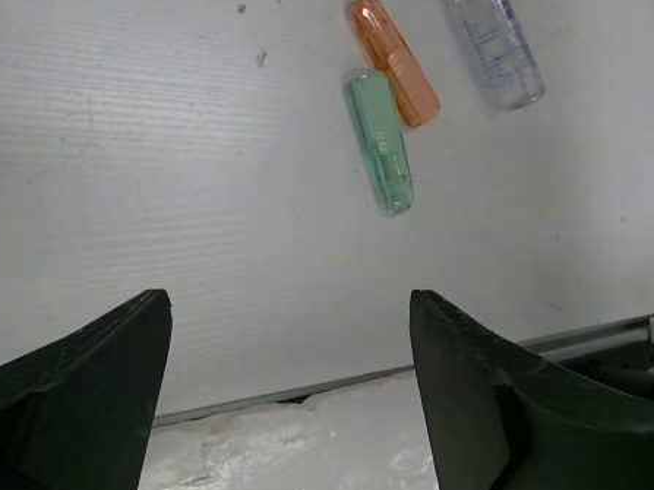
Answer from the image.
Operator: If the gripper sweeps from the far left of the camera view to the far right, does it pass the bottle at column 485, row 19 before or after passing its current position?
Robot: after
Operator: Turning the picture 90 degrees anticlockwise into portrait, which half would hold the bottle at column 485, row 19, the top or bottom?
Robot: top
